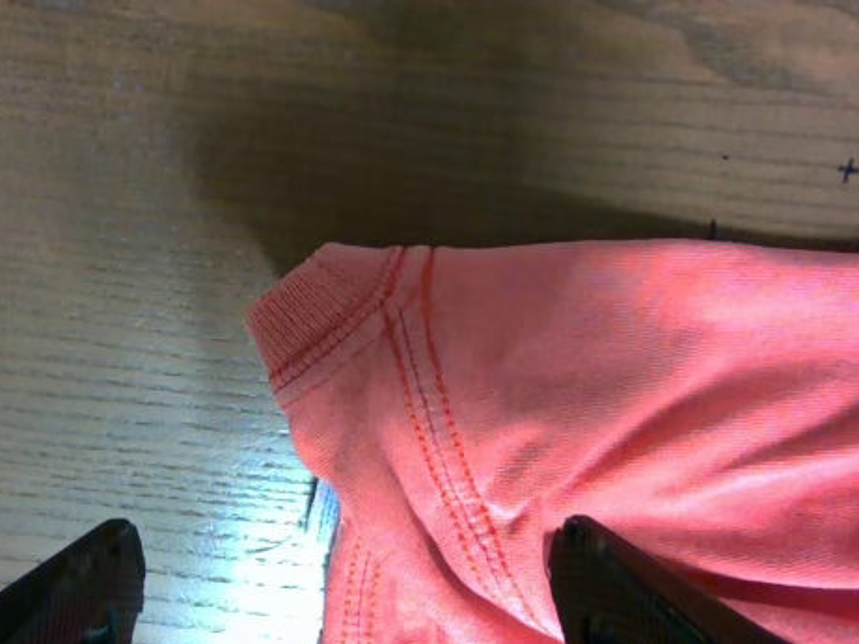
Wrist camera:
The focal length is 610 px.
Sideways distance, fingertips to the fabric seen at (677, 389)?
(A) 80 mm to the left
(B) 80 mm to the right
Answer: (B) 80 mm to the right
Give the along-axis distance from the fingertip plane to the fabric seen at (677, 389).
(A) 55 mm
(B) 30 mm
Answer: (A) 55 mm
